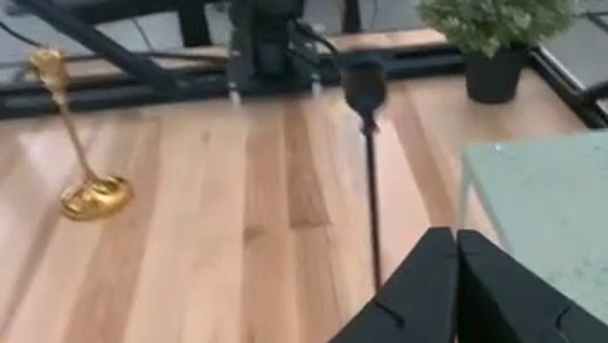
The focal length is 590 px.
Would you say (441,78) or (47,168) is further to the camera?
(441,78)

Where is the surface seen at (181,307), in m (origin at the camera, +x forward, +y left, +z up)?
(0.487, 0.094, -0.107)

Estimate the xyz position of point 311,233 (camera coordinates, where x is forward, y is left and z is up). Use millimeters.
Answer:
(544, -9, -56)

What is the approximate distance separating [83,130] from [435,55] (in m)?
0.46

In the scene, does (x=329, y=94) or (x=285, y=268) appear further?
(x=329, y=94)

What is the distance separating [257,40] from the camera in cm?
76.7

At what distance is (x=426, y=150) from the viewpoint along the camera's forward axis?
635mm

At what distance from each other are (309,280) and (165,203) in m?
0.19

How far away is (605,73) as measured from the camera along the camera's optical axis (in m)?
2.42

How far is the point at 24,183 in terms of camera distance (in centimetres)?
66.2

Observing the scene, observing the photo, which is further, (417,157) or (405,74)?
(405,74)

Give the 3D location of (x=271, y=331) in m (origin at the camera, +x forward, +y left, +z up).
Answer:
(0.456, 0.022, -0.120)

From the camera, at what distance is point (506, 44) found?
627 mm

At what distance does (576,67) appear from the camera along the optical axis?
248.1 centimetres

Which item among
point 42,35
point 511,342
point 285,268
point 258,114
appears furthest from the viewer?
point 42,35

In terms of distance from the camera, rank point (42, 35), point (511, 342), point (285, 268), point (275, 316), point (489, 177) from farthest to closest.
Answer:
point (42, 35), point (285, 268), point (275, 316), point (489, 177), point (511, 342)

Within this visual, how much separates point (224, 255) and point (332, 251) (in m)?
0.09

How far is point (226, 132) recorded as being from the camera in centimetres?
70.9

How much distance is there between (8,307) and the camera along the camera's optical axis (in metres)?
0.51

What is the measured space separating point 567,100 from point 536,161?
0.37m

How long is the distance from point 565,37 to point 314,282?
108.52 inches

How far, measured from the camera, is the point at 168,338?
18.21 inches
